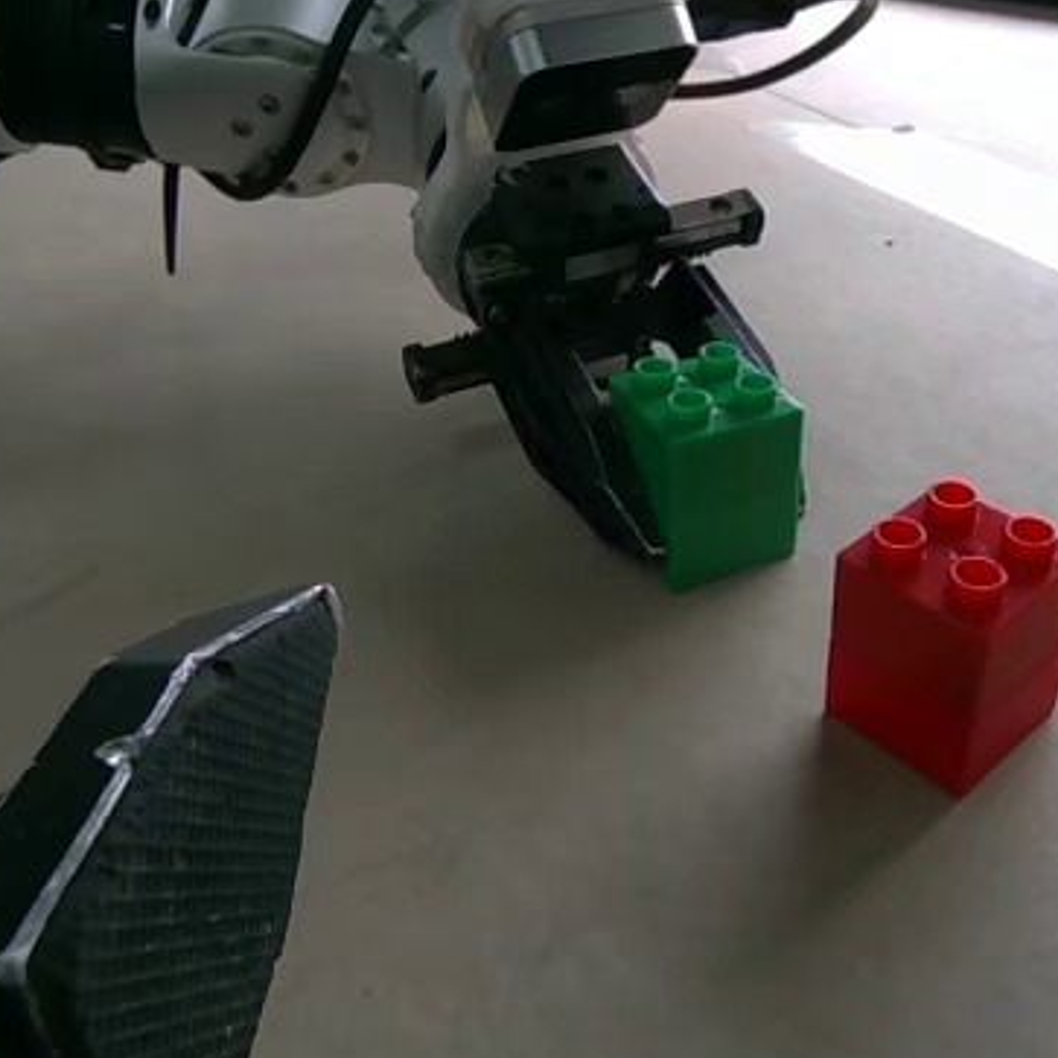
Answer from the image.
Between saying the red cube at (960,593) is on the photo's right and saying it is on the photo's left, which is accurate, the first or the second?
The first
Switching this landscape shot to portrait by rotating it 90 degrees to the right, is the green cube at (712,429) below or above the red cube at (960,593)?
Above
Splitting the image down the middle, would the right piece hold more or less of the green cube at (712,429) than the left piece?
More
